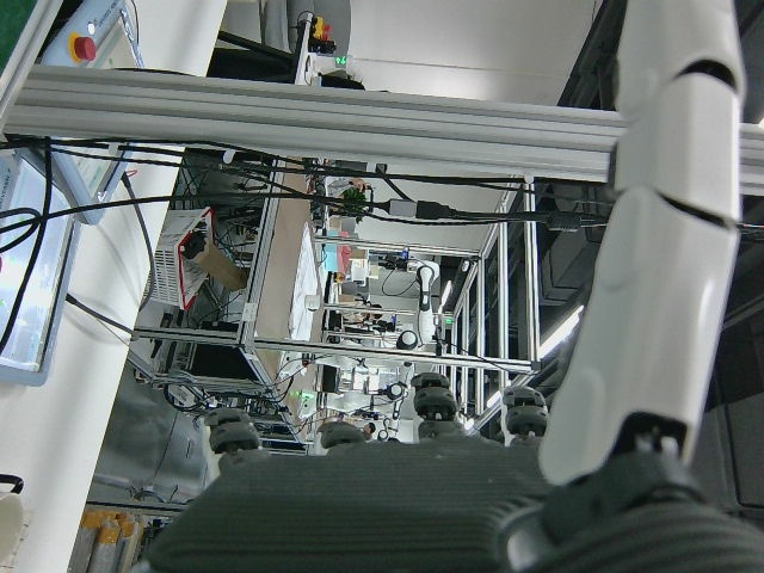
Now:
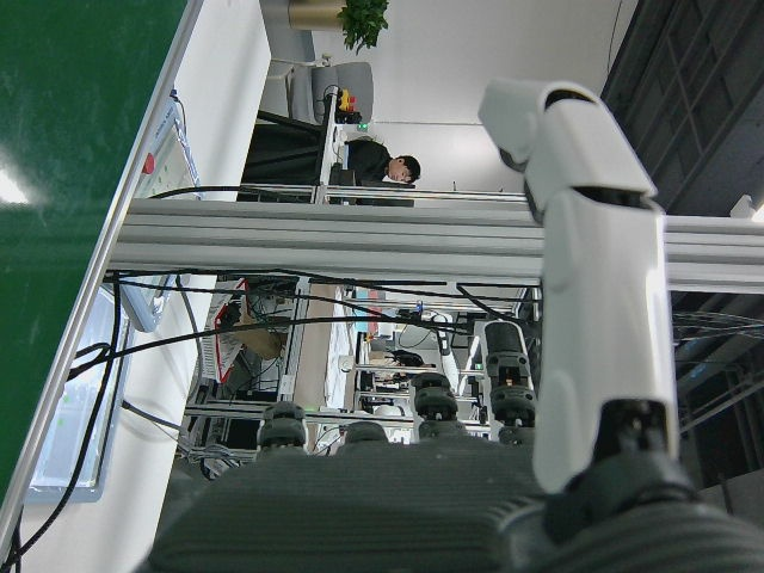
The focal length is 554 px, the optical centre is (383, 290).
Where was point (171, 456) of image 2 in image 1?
[122, 360]
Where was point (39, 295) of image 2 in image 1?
out of view
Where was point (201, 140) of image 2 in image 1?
[156, 45]
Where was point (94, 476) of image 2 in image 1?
[38, 362]
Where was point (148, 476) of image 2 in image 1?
[97, 375]
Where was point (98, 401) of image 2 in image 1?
[29, 268]
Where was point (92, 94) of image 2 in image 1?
out of view
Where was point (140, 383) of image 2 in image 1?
[88, 282]
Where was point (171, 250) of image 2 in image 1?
[97, 117]
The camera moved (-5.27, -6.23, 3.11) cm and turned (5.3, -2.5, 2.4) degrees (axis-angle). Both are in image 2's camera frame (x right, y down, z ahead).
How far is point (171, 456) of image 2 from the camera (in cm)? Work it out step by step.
In image 1: (122, 360)
Lens distortion: small
Corrected for the turn = (122, 360) rotated by (-5.3, 2.5, -2.4) degrees = (151, 421)
Shift in y = 421 - 456 = -35 px
Pixels from centre = 421 - 290 = 131 px
Depth = (focal length * move down - pixels from centre * move ahead) / shift = (554 * (-6.23) - 131 * 3.11) / (-35) = (-3451.42 - 407.41) / (-35) = -3858.83 / (-35) = 110.3 cm
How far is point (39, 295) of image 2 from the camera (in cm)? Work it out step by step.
In image 1: out of view, so can't triangulate
Estimated depth ≈ 26.7 cm
